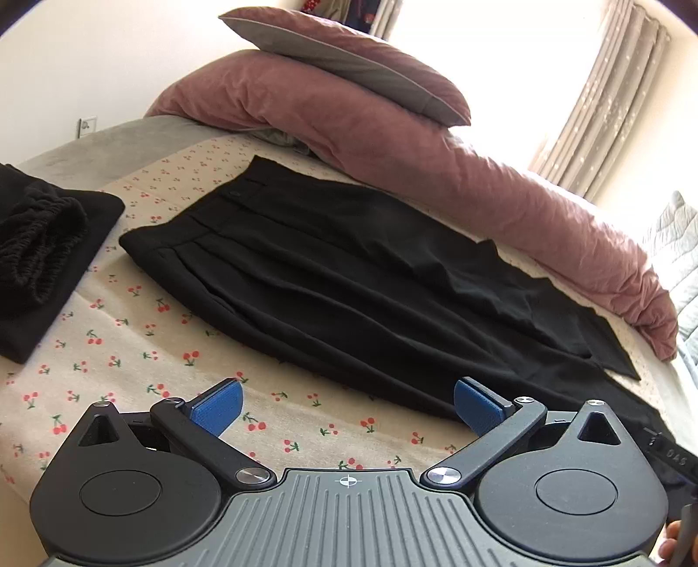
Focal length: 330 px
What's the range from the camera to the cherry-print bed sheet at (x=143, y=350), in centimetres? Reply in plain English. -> Along the camera's viewing axis, the cherry-print bed sheet at (x=143, y=350) is 22.6 cm out.
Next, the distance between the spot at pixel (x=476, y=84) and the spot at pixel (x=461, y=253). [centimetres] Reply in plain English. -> The straight-line distance between the spot at pixel (x=476, y=84) and the spot at pixel (x=461, y=253) is 209.9 cm.
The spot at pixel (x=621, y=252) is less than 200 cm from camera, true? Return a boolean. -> true
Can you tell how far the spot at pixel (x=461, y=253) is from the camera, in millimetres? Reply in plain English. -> The estimated depth of the spot at pixel (x=461, y=253) from the camera is 543 mm.
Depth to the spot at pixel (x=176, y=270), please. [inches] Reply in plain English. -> Relative to the camera, the spot at pixel (x=176, y=270) sits at a depth of 10.7 in.
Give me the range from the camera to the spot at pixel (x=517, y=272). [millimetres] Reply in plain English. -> The spot at pixel (x=517, y=272) is at a depth of 571 mm.
